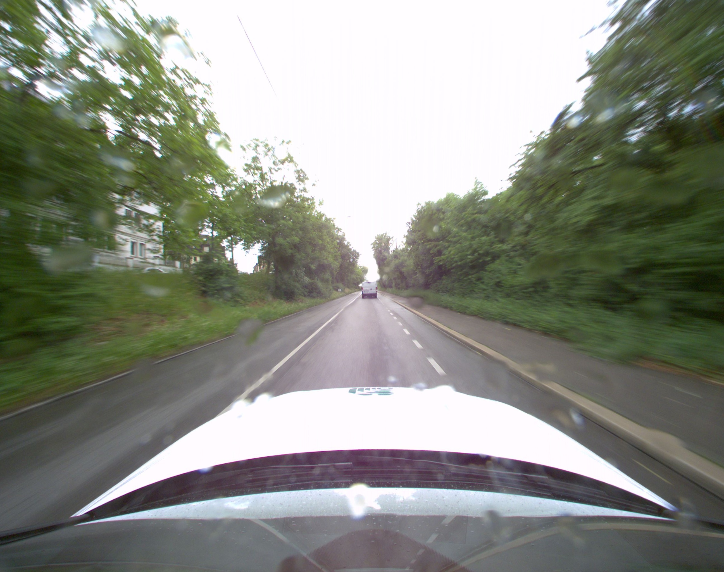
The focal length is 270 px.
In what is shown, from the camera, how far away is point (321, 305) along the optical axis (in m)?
25.5

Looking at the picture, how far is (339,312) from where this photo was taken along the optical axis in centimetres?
1637

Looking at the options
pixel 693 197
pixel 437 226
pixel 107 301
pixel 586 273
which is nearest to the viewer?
pixel 693 197

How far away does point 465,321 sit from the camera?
9.57 meters

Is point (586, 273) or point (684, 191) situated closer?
point (684, 191)

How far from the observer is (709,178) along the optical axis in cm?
397

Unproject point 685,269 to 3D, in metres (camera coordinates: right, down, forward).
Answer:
(5.20, -0.24, 4.43)

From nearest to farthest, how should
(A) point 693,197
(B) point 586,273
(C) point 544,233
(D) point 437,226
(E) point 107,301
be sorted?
(A) point 693,197 < (B) point 586,273 < (E) point 107,301 < (C) point 544,233 < (D) point 437,226

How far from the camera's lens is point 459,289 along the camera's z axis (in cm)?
1515

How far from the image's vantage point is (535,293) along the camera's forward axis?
8.56 metres

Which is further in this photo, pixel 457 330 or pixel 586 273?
pixel 457 330

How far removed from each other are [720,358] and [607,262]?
2601 millimetres

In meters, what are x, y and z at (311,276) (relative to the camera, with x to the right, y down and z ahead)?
(-7.62, -1.08, 37.19)

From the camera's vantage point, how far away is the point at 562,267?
7109mm

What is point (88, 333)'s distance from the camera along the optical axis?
21.1ft

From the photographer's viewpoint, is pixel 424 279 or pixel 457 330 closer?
pixel 457 330

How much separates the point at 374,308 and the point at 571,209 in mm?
12741

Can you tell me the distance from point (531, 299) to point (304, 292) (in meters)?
20.9

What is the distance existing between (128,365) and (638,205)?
36.5 ft

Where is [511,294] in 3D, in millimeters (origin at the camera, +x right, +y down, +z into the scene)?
(5134, 357, 9649)

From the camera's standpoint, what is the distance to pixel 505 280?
33.3 ft

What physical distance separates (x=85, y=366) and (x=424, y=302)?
56.9 feet

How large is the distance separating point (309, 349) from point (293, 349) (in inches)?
18.7
